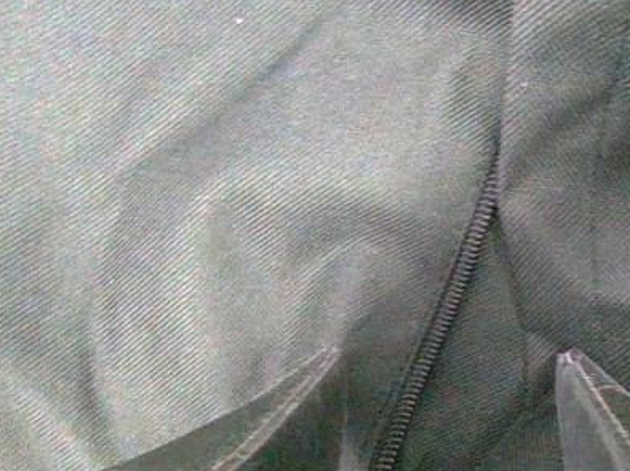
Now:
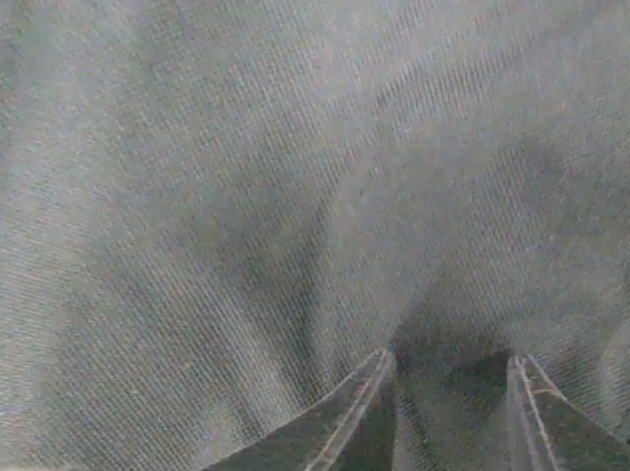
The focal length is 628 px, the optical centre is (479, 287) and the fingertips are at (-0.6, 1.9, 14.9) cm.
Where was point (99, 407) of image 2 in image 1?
out of view
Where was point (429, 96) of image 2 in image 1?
[156, 166]
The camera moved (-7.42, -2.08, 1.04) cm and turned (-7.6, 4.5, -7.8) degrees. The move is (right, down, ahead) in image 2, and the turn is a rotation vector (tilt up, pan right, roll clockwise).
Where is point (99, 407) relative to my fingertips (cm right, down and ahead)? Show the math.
Match in image 1: out of view, so can't triangulate
Estimated depth ≈ 13.7 cm
Right of the camera = (x - centre x) × depth / focal length = (99 - 479) × 13.7 / 628 = -8.3 cm
Down from the camera = (y - centre y) × depth / focal length = (407 - 287) × 13.7 / 628 = 2.6 cm
From the fingertips = (right, down, depth) - fingertips = (-8.3, 2.6, 13.7) - (-0.6, 1.9, 14.9) = (-7.7, 0.7, -1.2) cm
Between the fingers? no
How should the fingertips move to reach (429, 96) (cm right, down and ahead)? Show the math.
Match in image 1: (156, 166)
Lens distortion: small
With the camera's turn undone = (156, 166) rotated by (7.6, -4.5, 7.8) degrees = (103, 18)
Disparity in x = 103 - 429 = -326 px
Pixels from centre = 103 - 479 = -376 px
Depth = (focal length × move right - pixels from centre × move ahead) / disparity = (628 × (-7.42) - (-376) × 1.04) / (-326) = (-4659.76 - (-391.04)) / (-326) = -4268.72 / (-326) = 13.1 cm
Right of the camera = (x - centre x) × depth / focal length = (429 - 479) × 13.1 / 628 = -1.0 cm
Down from the camera = (y - centre y) × depth / focal length = (96 - 287) × 13.1 / 628 = -4.0 cm
From the fingertips = (right, down, depth) - fingertips = (-1.0, -4.0, 13.1) - (-0.6, 1.9, 14.9) = (-0.4, -5.9, -1.8) cm
Between the fingers? no
